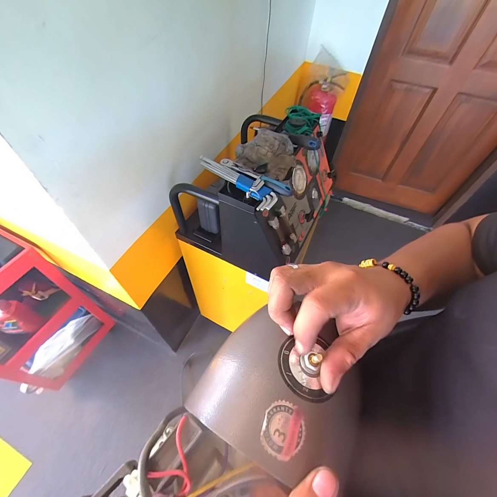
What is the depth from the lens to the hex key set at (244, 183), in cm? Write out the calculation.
Edge pixels: (202, 156), (269, 210)
True size parallel to the image plane ≈ 19.5 cm
Size in pixels = √((269 − 202)² + (210 − 156)²) = 86 px
Focal length ≈ 260 px
Depth = focal length × true size / size in pixels = 260 × 19.5 / 86 = 59.0 cm
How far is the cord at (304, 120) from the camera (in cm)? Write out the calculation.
Edge pixels: (286, 120), (319, 120)
True size parallel to the image plane ≈ 9.6 cm
Size in pixels = 319 − 286 = 33 px
Depth = focal length × true size / size in pixels = 260 × 9.6 / 33 = 75.6 cm
